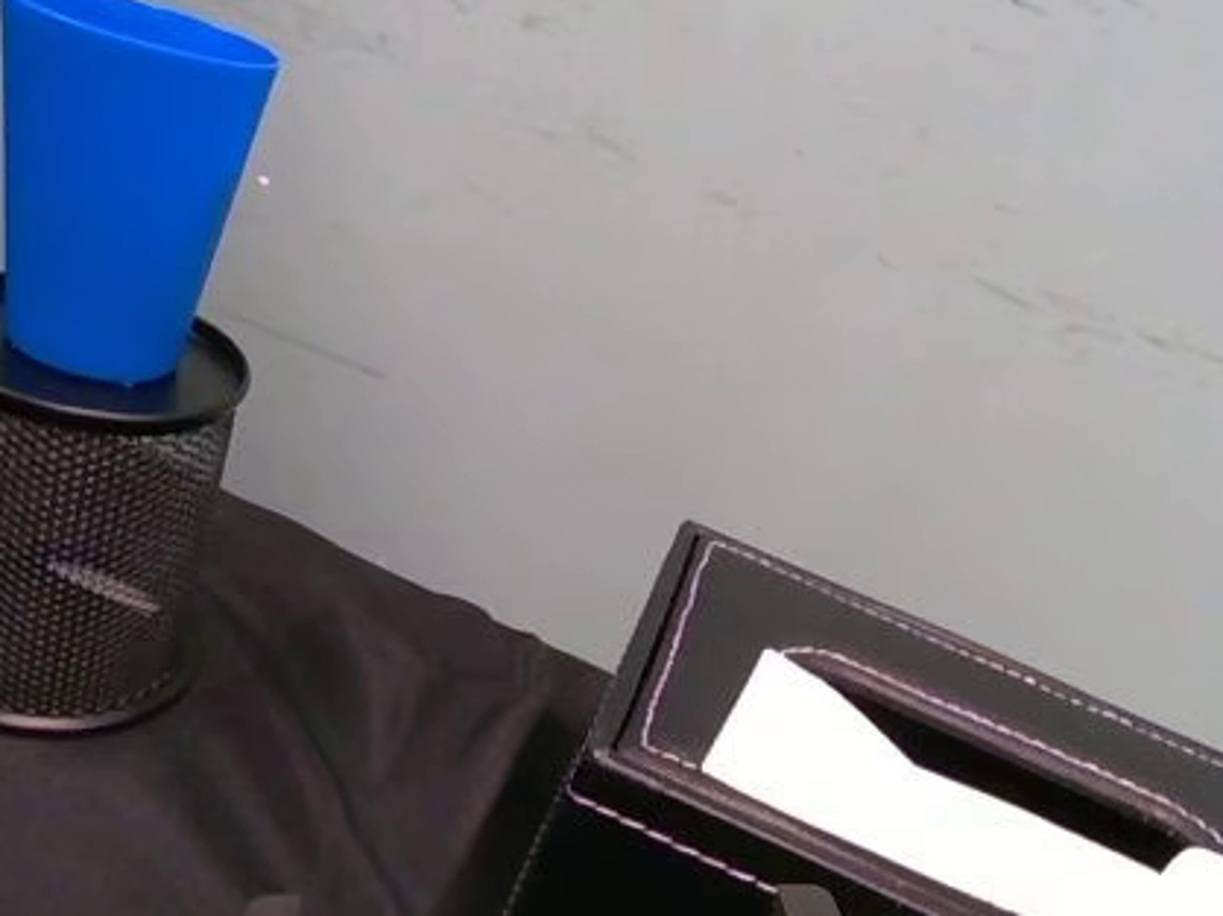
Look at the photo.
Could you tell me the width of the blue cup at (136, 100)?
5.0 centimeters
